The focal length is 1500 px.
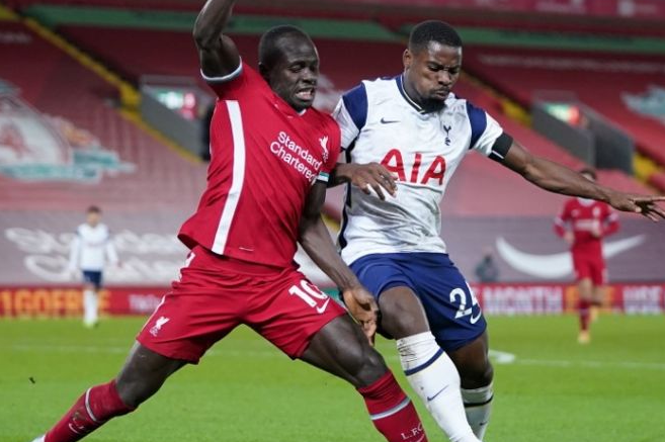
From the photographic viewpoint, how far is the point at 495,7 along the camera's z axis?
41.5m

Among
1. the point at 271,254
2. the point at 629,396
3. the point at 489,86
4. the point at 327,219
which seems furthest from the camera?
the point at 489,86

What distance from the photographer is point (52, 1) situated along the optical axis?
1580 inches

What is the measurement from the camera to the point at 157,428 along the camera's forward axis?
36.9 feet

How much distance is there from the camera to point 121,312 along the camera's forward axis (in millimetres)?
29270

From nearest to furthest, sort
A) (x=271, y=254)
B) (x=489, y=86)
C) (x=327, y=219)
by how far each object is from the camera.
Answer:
(x=271, y=254) < (x=327, y=219) < (x=489, y=86)

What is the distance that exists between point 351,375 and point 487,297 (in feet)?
79.7

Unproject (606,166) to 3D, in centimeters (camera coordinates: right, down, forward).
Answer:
(744, -148, 4069)

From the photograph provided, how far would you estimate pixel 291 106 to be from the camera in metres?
7.36

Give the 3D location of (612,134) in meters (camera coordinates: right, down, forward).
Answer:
(7.60, -2.36, 40.68)

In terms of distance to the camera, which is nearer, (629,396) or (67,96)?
(629,396)

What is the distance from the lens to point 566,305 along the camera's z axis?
107ft

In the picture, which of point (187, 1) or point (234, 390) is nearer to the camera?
point (234, 390)

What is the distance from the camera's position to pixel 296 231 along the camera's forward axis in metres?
7.46

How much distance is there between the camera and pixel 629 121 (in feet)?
138

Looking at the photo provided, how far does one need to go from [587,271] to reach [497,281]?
1157cm

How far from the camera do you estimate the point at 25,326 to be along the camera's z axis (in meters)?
25.4

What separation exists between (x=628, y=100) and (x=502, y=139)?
35.9 meters

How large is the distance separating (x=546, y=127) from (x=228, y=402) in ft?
93.4

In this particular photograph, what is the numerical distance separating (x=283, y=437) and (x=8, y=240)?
21632mm

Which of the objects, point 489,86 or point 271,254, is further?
point 489,86

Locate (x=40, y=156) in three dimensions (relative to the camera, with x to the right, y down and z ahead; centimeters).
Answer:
(-671, -149, 3449)

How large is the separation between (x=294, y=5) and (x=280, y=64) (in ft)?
114
